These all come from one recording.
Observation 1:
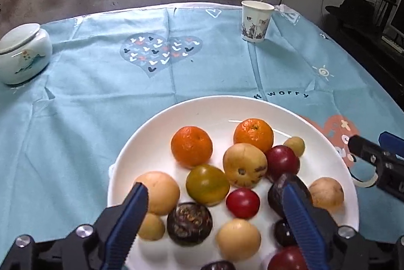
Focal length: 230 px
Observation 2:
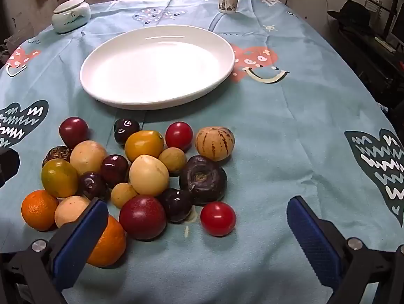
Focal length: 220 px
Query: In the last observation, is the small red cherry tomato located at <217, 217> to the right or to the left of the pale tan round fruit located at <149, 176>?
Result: right
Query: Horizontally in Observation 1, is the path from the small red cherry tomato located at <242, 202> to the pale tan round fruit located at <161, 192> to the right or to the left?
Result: left
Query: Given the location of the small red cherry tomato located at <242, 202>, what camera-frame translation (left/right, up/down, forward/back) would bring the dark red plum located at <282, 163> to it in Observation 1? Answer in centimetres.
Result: 4.4 cm to the left / 3.2 cm down / 2.4 cm back
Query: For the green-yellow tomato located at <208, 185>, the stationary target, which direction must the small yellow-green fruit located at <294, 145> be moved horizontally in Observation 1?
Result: left
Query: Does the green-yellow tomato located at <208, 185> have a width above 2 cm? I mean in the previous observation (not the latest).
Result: yes
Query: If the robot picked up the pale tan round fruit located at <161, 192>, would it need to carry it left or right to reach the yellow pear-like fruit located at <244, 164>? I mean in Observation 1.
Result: right
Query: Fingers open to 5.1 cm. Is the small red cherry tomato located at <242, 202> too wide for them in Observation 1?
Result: no
